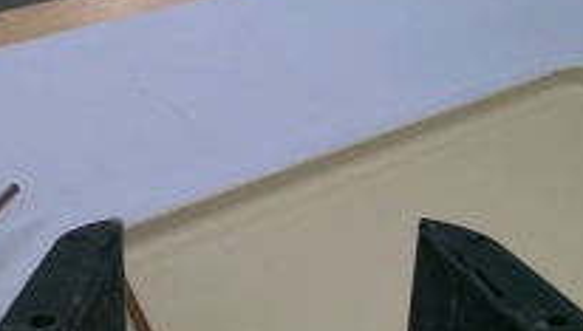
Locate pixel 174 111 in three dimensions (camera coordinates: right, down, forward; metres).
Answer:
(-0.070, -0.031, 0.363)

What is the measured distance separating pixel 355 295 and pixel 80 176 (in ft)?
0.502

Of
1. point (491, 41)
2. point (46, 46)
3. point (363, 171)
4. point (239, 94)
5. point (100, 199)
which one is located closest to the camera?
point (100, 199)

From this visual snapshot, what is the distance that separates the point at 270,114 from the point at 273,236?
0.103 m

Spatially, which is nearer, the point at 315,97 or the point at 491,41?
the point at 315,97

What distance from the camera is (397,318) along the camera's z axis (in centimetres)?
26.1

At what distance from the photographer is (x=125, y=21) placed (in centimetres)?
44.5

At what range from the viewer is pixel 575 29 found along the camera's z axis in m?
0.490

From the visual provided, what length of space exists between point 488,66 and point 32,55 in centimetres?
30.3

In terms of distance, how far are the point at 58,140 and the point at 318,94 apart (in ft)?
0.522

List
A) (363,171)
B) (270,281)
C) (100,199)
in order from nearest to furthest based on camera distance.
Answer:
(270,281) < (100,199) < (363,171)

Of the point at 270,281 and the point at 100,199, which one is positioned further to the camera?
the point at 100,199

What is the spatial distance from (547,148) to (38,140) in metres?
0.285

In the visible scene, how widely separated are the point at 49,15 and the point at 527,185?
0.375 m

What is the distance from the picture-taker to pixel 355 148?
0.334 metres

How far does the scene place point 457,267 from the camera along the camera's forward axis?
0.290ft

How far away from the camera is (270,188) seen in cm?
30.9

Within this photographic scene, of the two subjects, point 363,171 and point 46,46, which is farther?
point 46,46

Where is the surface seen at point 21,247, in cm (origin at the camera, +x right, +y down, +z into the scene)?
(-12.5, 3.8, 26.9)

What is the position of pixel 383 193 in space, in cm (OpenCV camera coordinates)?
(4.5, 1.5, 32.1)

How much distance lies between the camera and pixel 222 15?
0.461m

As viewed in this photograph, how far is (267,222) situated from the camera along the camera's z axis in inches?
11.65

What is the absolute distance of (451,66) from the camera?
1.420 ft
